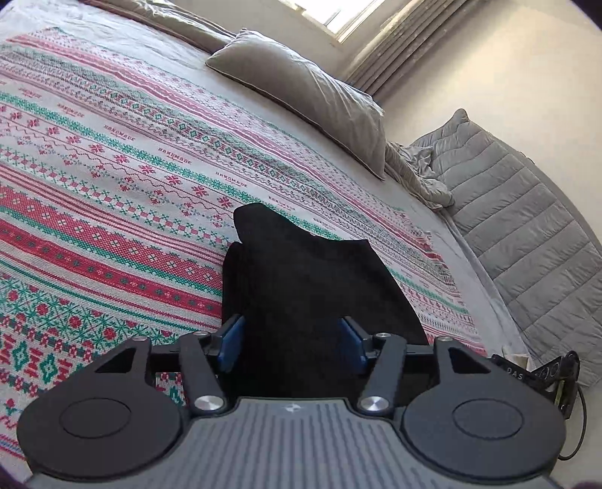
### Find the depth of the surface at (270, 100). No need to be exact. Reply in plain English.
The camera is separated from the surface at (270, 100) by 705 millimetres.

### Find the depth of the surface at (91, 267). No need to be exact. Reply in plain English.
The camera is separated from the surface at (91, 267) by 149 millimetres.

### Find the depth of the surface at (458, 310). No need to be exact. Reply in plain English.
The camera is separated from the surface at (458, 310) by 611 millimetres.

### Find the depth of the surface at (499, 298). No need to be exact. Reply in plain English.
The camera is separated from the surface at (499, 298) by 960 millimetres.

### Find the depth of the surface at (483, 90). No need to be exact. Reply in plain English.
The camera is separated from the surface at (483, 90) by 1393 millimetres.

